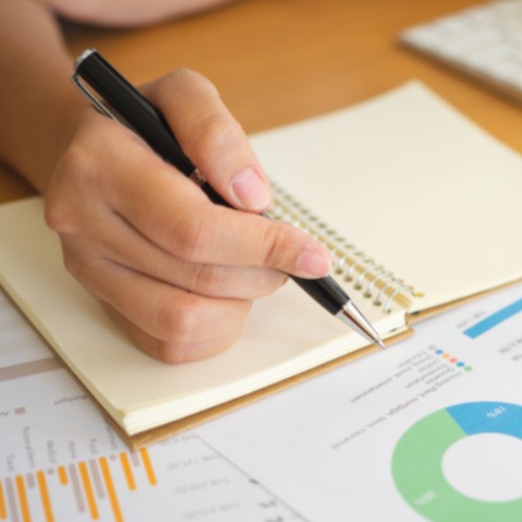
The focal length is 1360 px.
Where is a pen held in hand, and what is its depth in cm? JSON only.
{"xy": [171, 152], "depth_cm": 45.7}
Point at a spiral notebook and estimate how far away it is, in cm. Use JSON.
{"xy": [379, 241], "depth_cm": 52.4}
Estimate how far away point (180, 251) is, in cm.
43.8
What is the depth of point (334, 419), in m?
0.451
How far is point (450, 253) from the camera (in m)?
0.520
